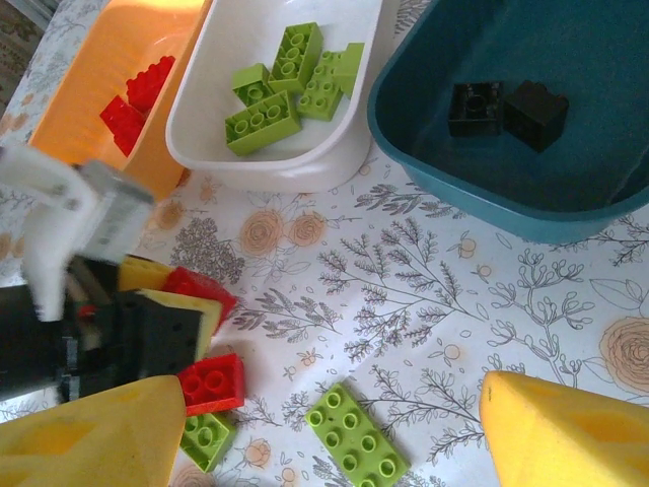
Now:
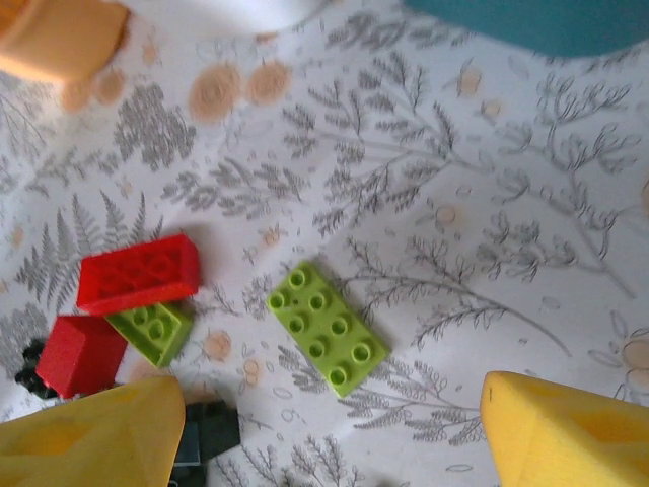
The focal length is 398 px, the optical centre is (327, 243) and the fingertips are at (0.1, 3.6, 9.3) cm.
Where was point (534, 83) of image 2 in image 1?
[515, 255]
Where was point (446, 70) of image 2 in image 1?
[450, 237]
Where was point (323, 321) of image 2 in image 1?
[354, 438]
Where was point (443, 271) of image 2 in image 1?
[451, 399]
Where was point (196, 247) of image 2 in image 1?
[242, 362]
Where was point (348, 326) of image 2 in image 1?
[376, 443]
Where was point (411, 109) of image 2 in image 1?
[423, 264]
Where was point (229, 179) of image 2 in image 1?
[273, 306]
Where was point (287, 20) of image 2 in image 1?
[326, 183]
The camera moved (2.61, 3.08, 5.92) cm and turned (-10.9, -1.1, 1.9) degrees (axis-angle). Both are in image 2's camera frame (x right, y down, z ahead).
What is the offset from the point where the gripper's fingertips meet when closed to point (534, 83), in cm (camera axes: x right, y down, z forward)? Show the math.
Same point in image 1: (515, 255)
Lens distortion: small
Corrected for the turn = (515, 255) rotated by (10.9, 1.1, -1.9) degrees = (526, 172)
Shift in y = 172 - 83 = 89 px
Pixels from centre = 172 - 243 = -71 px
Depth = (focal length * move down - pixels from centre * move ahead) / shift = (398 * 3.08 - (-71) * 5.92) / 89 = (1225.84 - (-420.32)) / 89 = 1646.16 / 89 = 18.5 cm
Right of the camera ≈ 9.8 cm
Down from the camera ≈ -7.5 cm
Offset = (right, down, depth) - fingertips = (9.8, -7.5, 18.5) - (0.1, 3.6, 9.3) = (9.7, -11.1, 9.2) cm
If I closed now, would that point be between the fingertips? no
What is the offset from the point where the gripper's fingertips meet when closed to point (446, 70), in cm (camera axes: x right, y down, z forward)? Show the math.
Same point in image 1: (450, 237)
Lens distortion: small
Corrected for the turn = (450, 237) rotated by (10.9, 1.1, -1.9) degrees = (460, 155)
Shift in y = 155 - 70 = 85 px
Pixels from centre = 155 - 243 = -88 px
Depth = (focal length * move down - pixels from centre * move ahead) / shift = (398 * 3.08 - (-88) * 5.92) / 85 = (1225.84 - (-520.96)) / 85 = 1746.8 / 85 = 20.6 cm
Right of the camera = (x - centre x) * depth / focal length = (446 - 327) * 20.6 / 398 = 6.2 cm
Down from the camera = (y - centre y) * depth / focal length = (70 - 243) * 20.6 / 398 = -9.0 cm
Offset = (right, down, depth) - fingertips = (6.2, -9.0, 20.6) - (0.1, 3.6, 9.3) = (6.1, -12.6, 11.3) cm
If I closed now, would that point be between the fingertips? no
